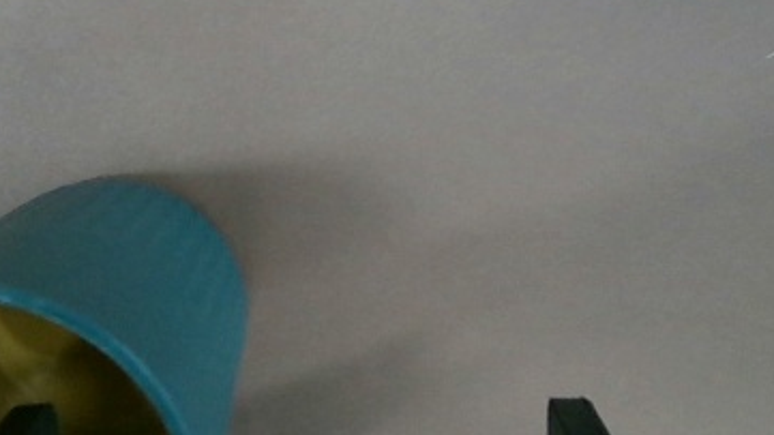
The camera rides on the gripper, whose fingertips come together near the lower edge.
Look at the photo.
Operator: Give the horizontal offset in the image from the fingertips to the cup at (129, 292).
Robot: left: 32 millimetres
